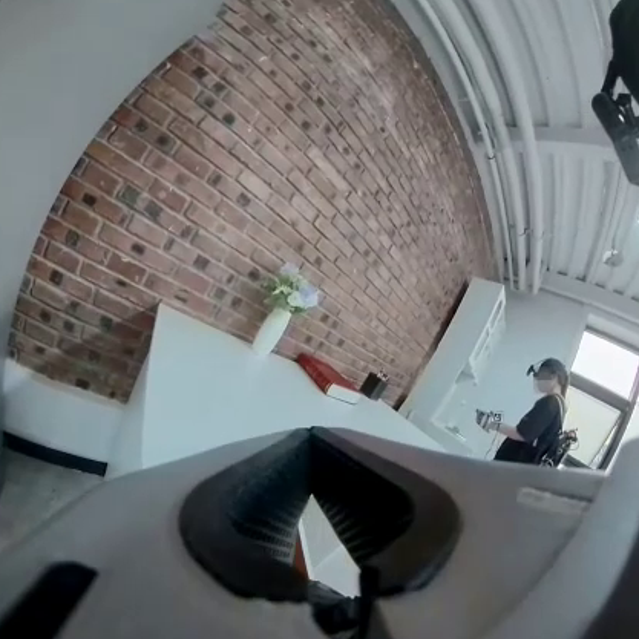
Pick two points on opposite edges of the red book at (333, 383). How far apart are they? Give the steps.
Actual span ≈ 30.5 cm
Edges: (298, 355), (355, 402)
Span in pixels = √((355 - 298)² + (402 - 355)²) = 74 px
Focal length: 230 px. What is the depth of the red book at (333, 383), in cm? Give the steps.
Distance = focal length · actual span / span in pixels = 230 · 30.5 / 74 = 94.8 cm
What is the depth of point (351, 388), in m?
0.87
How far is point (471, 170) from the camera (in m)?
1.30
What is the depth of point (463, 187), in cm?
130.6
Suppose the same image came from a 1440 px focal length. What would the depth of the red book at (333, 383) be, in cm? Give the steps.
Distance = focal length · actual span / span in pixels = 1440 · 30.5 / 74 = 593.5 cm
